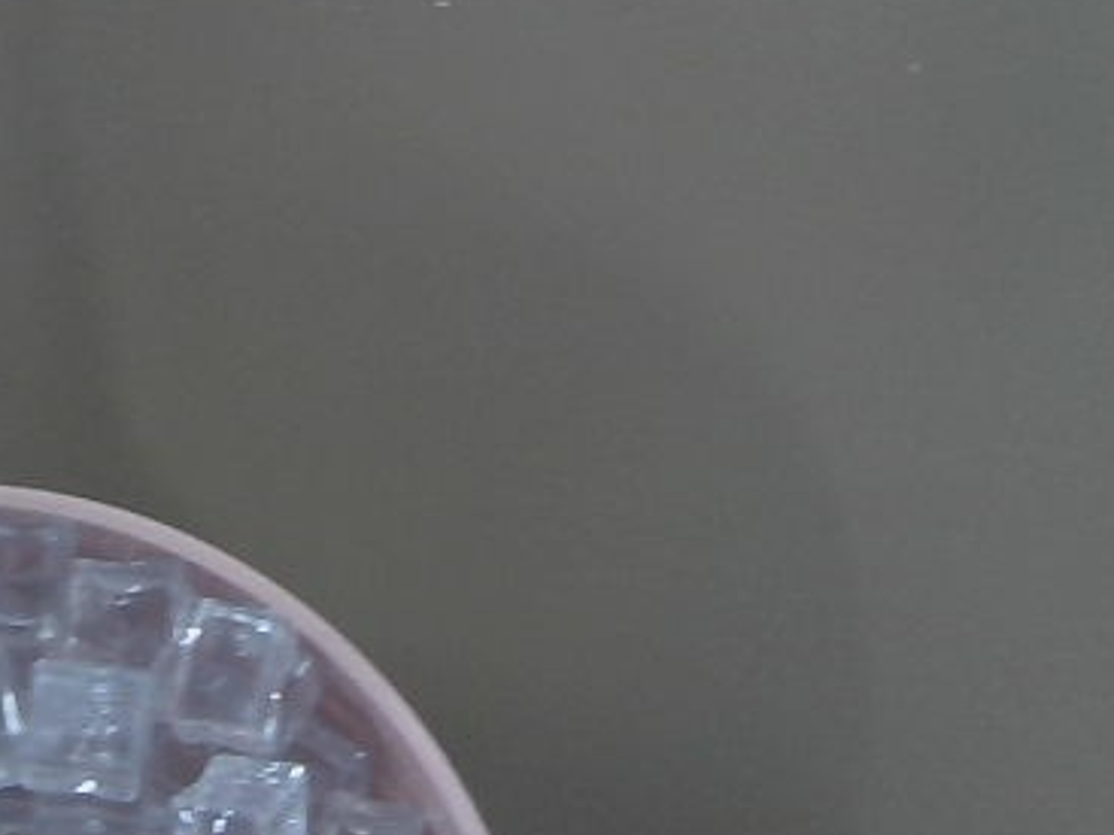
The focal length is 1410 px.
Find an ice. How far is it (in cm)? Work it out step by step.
Position in the image: (86, 730)
Endpoints: (23, 725), (150, 736)
Size in pixels = sqrt((150 - 23)^2 + (736 - 725)^2) = 127 px
Real size ≈ 2.4 cm
Depth = focal length * real size / size in pixels = 1410 * 2.4 / 127 = 26.6 cm
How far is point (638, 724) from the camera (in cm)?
32.7
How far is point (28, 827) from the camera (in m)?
0.27
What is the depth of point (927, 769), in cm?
32.3
